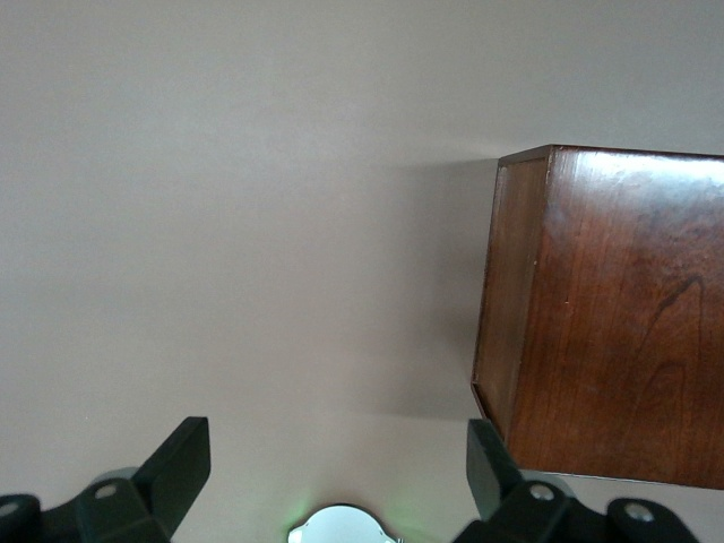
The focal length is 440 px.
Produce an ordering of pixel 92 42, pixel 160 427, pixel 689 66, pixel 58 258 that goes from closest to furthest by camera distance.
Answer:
pixel 689 66 → pixel 92 42 → pixel 58 258 → pixel 160 427

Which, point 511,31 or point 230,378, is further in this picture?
point 230,378

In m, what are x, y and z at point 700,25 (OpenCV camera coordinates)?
(0.438, -0.328, 0.570)

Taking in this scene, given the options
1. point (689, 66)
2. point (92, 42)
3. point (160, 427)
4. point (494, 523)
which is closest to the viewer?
point (494, 523)

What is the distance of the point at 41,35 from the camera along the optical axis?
2.042 feet

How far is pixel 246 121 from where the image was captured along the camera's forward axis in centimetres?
62.9

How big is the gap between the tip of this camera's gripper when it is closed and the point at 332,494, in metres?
0.652

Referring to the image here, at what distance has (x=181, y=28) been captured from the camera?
2.000ft

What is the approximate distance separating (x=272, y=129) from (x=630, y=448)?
597 mm

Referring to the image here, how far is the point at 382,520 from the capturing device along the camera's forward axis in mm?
740

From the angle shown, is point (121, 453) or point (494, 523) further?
point (121, 453)

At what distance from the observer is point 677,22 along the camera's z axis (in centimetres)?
57.1

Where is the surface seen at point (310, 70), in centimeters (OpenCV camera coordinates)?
(-7.7, -28.8, 61.0)

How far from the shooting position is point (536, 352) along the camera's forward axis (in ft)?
1.473

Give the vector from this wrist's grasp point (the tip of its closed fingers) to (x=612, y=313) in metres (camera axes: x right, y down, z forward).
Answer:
(0.258, -0.025, 0.272)

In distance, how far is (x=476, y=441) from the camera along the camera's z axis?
137 millimetres

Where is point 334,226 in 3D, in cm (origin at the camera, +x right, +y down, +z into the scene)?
(-4.6, -7.3, 65.0)

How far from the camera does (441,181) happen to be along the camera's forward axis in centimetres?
62.8

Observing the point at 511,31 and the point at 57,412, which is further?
the point at 57,412

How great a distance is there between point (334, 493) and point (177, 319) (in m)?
0.389

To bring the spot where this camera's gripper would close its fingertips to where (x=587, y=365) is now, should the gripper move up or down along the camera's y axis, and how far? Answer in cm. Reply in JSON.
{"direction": "down", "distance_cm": 3.0}

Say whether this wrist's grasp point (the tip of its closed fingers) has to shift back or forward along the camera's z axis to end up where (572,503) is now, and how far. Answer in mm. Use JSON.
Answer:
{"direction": "back", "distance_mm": 59}

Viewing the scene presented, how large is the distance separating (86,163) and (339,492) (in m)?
0.659

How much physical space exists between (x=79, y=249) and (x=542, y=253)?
67.0cm

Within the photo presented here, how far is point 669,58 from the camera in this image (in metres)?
0.579

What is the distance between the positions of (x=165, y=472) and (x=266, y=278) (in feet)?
1.856

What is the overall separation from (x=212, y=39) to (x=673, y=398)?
0.722 m
